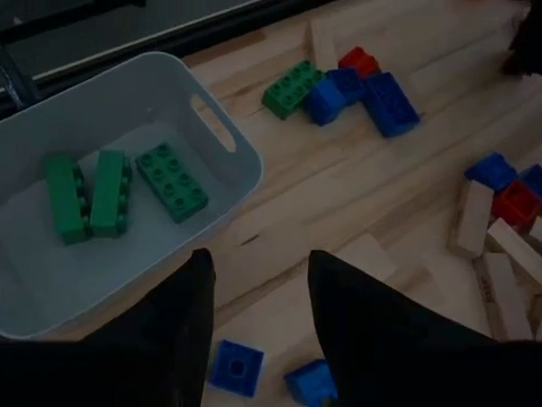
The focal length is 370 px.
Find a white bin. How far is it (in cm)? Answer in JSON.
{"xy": [219, 198], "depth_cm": 32.8}
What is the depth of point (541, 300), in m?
0.326
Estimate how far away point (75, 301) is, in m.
0.282
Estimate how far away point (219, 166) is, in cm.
31.8
